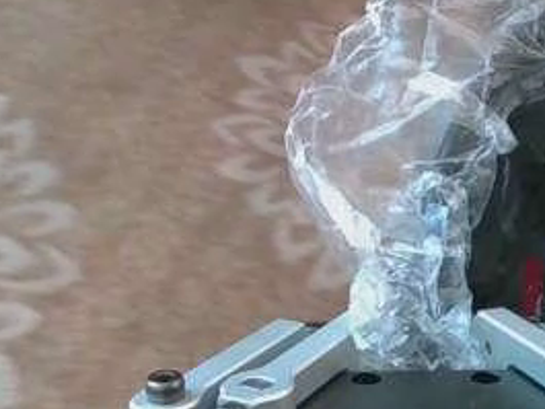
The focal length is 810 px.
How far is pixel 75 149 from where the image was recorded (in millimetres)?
712

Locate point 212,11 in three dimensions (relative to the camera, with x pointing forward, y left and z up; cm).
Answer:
(86.9, 6.4, 20.8)

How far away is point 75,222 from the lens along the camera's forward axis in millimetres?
662

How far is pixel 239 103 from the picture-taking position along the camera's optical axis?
0.780 m

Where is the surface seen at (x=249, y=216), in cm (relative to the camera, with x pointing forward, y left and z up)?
(69.1, 1.8, -0.9)

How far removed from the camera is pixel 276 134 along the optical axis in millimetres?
760

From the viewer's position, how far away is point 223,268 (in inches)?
25.77

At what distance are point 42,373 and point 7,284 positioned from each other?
77 mm

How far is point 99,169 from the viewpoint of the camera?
0.701 m

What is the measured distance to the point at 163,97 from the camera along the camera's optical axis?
0.768m

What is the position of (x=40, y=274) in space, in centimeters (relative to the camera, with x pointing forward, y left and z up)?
(62.7, 16.9, -5.0)

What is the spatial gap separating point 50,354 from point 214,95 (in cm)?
29.8

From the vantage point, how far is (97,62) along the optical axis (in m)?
0.786

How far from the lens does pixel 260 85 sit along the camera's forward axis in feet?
2.623

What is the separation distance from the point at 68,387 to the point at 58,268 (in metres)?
0.097
